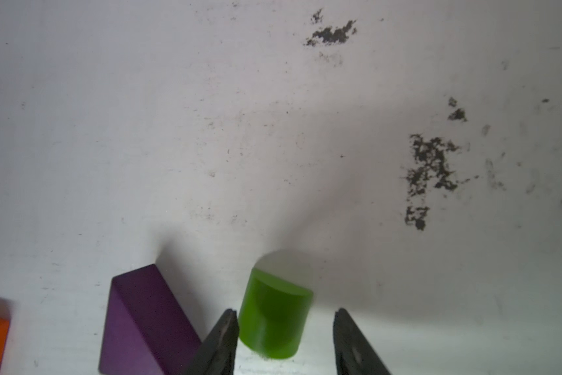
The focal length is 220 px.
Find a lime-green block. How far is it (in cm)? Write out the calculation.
Position in the image: (273, 328)
Edges: (241, 306), (304, 325)
Size in pixels = sqrt((304 - 241)^2 + (325 - 306)^2) = 66 px
True size: about 3.3 cm
Depth = focal length * true size / size in pixels = 220 * 3.3 / 66 = 11.0 cm
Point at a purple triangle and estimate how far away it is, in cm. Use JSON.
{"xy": [141, 317], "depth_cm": 10.5}
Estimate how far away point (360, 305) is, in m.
0.118
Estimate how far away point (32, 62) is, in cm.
15.5
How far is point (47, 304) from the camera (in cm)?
13.9
